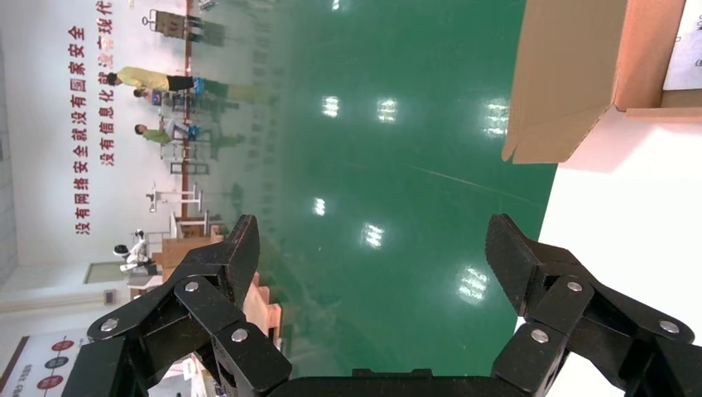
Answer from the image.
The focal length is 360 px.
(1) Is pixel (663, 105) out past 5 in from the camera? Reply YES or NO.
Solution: YES
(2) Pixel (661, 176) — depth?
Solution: I'd estimate 11 in.
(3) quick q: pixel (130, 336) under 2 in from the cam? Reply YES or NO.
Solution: NO
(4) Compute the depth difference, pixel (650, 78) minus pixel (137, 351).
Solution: Pixel (650, 78) sits 7 in further back.
